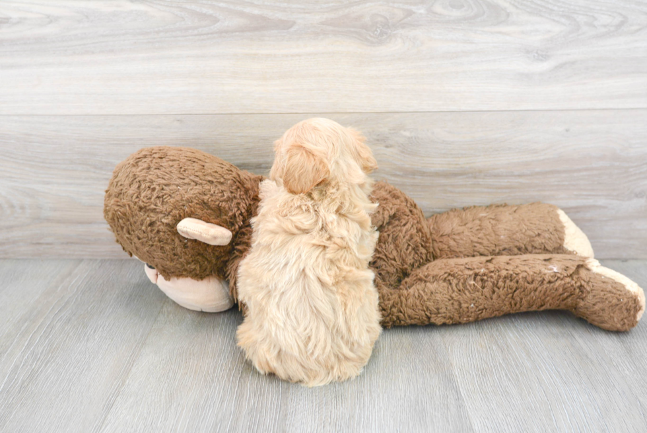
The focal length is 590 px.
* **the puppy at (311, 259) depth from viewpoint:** 55.0 cm
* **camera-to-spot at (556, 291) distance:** 63.9 cm
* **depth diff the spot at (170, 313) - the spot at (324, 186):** 13.8 cm
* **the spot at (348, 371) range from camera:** 57.9 cm
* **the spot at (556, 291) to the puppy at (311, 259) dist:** 27.9 cm
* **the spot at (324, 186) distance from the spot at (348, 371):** 18.1 cm
